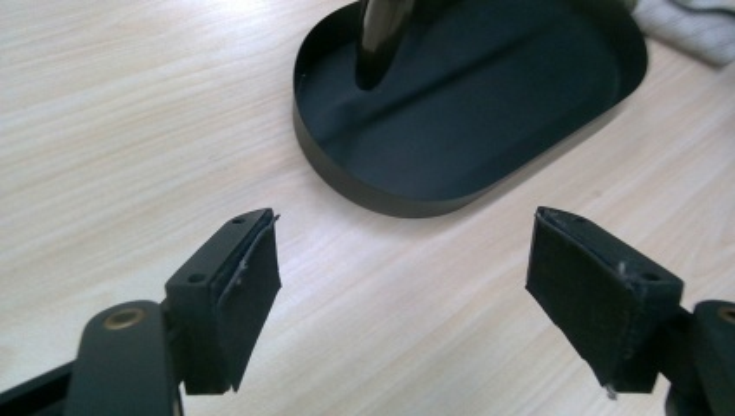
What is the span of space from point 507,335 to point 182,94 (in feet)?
0.80

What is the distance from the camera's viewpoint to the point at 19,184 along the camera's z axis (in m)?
0.20

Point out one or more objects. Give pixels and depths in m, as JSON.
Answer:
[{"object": "tray", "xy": [484, 163], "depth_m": 0.256}]

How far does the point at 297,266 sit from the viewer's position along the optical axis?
0.679ft

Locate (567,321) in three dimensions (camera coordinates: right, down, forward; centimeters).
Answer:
(4.6, 2.6, 8.6)

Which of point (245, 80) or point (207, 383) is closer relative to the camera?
point (207, 383)

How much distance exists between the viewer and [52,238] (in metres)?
0.19

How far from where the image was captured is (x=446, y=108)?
268 mm

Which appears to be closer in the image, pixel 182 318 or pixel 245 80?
pixel 182 318

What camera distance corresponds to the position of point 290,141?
237 mm

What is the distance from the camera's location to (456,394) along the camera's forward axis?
196 millimetres

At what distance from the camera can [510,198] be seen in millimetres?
250

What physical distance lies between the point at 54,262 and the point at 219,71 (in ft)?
0.48

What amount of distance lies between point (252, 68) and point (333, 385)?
8.04 inches

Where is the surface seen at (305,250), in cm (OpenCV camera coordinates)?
(-3.4, 2.4, 21.1)

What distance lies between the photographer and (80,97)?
223mm

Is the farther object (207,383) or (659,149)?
(659,149)

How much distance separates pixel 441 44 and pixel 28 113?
27.3 centimetres
